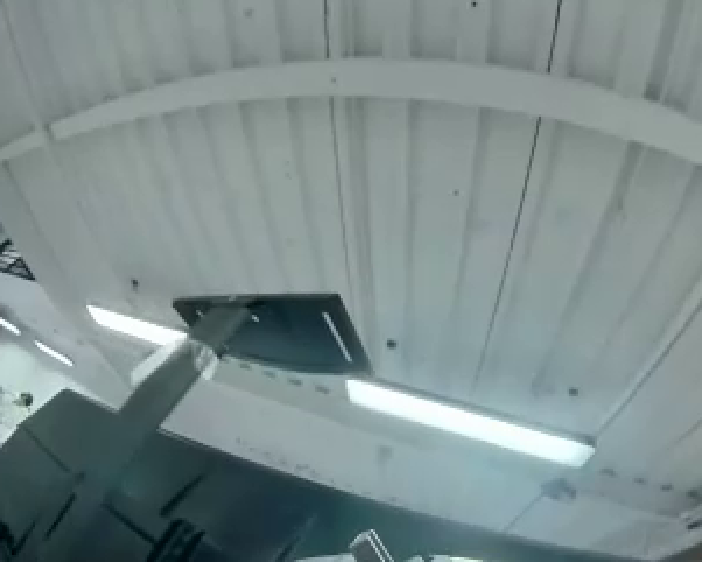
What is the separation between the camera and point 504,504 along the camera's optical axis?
2.471m

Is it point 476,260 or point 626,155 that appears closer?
point 626,155

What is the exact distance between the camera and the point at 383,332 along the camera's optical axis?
6.536 ft

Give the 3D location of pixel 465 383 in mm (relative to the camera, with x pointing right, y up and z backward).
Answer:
(673, -587, -1937)

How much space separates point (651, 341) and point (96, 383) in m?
5.076

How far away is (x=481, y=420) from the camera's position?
1379mm

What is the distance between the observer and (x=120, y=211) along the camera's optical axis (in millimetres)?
2345

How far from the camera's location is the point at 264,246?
200.0cm

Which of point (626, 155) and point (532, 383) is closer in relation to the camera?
point (626, 155)

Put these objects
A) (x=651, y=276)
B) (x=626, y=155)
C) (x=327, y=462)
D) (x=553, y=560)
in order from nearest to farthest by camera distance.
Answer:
(x=553, y=560) < (x=626, y=155) < (x=651, y=276) < (x=327, y=462)

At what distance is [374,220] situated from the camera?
1.613 m

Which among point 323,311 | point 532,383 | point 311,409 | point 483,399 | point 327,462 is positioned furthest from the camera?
point 327,462

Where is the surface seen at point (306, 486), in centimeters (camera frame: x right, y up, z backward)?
(-5.0, -20.5, -31.7)

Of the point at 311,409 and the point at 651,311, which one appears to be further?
the point at 311,409

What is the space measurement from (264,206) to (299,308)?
1.595 meters

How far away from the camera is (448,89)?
1022mm

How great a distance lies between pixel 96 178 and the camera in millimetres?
2225

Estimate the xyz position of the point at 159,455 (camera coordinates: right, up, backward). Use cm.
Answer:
(-25.4, -20.8, -39.2)

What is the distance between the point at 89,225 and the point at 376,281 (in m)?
2.348

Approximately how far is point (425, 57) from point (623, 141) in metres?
0.677

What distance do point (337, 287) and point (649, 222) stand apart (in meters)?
1.476

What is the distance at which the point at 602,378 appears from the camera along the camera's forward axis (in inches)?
57.28

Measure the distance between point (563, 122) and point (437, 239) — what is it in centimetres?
66.7
